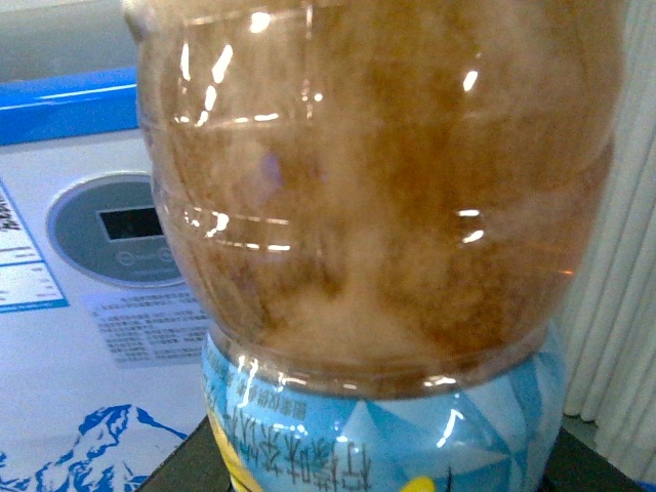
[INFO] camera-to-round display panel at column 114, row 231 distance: 0.241 metres
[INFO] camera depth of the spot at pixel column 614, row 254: 0.651 metres
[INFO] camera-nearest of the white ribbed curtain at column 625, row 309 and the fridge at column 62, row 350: The fridge
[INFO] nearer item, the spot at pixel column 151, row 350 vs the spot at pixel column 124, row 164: The spot at pixel column 124, row 164
